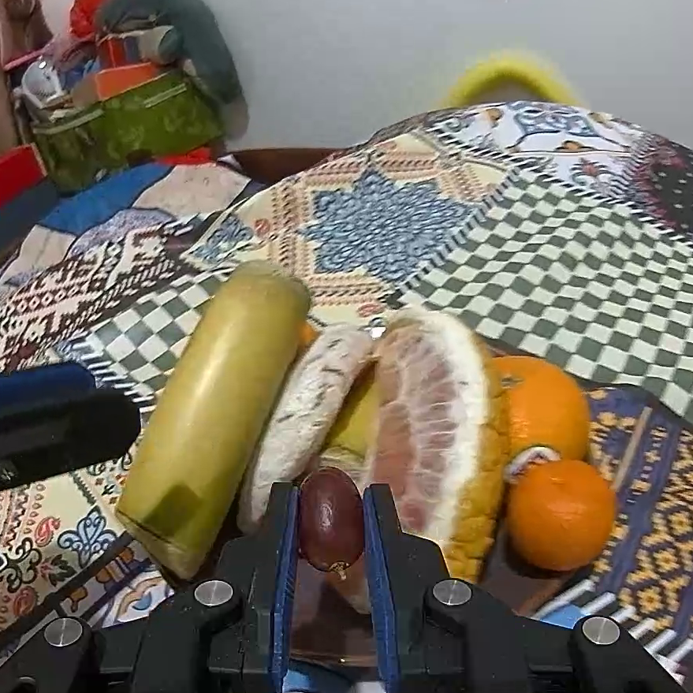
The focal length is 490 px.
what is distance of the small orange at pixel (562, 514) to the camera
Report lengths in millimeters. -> 132
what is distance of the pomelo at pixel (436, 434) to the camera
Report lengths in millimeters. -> 149
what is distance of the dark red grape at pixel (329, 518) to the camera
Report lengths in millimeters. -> 110
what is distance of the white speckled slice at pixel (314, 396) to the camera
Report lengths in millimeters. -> 171
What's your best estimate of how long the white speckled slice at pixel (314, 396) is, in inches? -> 3.5
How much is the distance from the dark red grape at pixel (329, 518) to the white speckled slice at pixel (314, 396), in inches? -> 2.6
